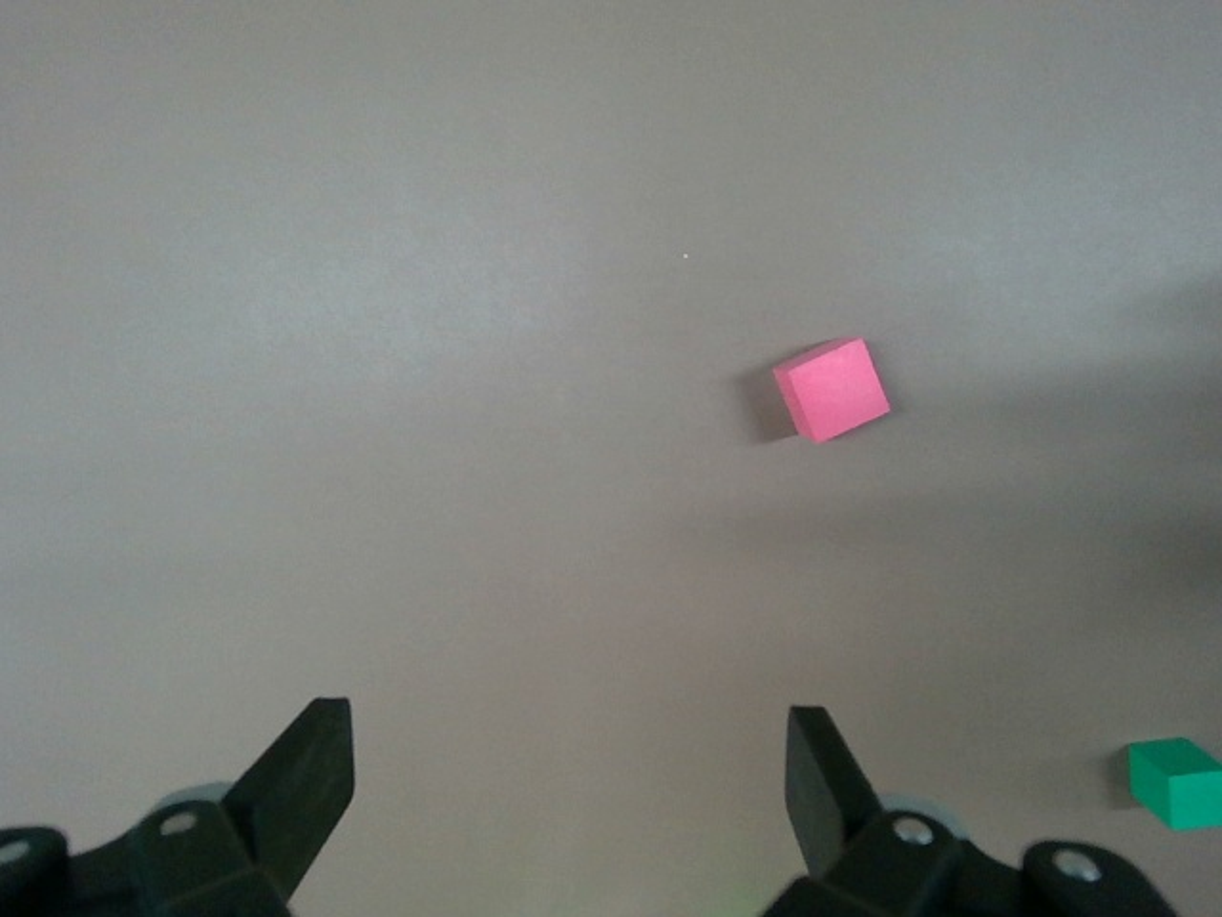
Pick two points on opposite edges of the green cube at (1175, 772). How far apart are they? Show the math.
Physical size ≈ 7.6 cm
Opposite edges: (1175, 738), (1175, 828)
Size in pixels = 828 - 738 = 90 px
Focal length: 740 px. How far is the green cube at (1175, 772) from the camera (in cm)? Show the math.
Distance = focal length × physical size / size in pixels = 740 × 7.6 / 90 = 62.5 cm
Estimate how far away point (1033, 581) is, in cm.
62.5
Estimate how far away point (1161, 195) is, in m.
0.572
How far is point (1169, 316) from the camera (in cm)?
58.6
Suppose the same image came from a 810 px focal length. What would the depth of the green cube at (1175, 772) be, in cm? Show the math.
Distance = focal length × physical size / size in pixels = 810 × 7.6 / 90 = 68.4 cm
